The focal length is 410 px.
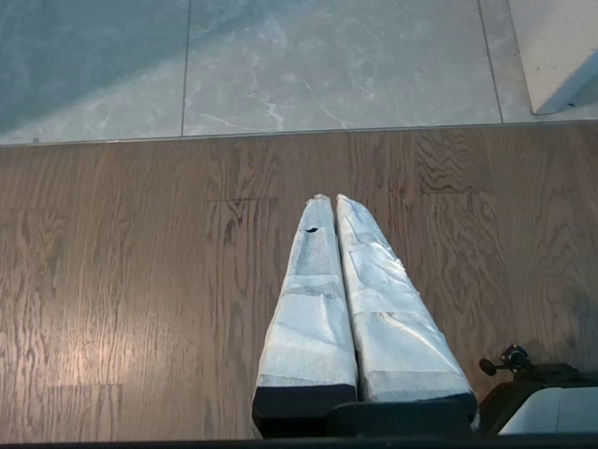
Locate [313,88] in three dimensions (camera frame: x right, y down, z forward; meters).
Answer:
(0.027, -0.274, 0.820)

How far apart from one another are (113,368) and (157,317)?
0.352 feet

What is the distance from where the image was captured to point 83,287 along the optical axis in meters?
0.704

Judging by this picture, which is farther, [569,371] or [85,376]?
[85,376]

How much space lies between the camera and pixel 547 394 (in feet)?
1.344

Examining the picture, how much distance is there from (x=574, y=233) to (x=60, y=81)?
3.408 feet

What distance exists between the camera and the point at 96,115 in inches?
31.79

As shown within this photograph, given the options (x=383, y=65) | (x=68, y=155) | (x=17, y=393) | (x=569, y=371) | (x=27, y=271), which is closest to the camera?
(x=569, y=371)

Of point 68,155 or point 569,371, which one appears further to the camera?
point 68,155

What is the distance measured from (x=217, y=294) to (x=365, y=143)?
39.5 cm

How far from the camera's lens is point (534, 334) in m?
0.676

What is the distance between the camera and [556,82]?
0.710 meters

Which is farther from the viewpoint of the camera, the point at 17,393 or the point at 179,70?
the point at 179,70

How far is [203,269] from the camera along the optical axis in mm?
712

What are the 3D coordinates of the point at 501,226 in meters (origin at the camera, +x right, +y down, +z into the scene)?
(0.363, 0.003, 0.729)

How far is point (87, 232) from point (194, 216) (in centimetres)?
19.7

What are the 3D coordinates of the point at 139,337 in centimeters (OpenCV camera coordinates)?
(-27.2, 19.1, 67.8)

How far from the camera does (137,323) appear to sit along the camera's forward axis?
26.96 inches

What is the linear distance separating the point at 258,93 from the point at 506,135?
1.611 ft

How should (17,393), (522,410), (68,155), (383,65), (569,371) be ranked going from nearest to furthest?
1. (522,410)
2. (569,371)
3. (17,393)
4. (68,155)
5. (383,65)

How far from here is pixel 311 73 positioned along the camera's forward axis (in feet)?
2.725

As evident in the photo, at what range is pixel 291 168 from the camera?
768 millimetres

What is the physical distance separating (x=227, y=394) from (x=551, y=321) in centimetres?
55.6
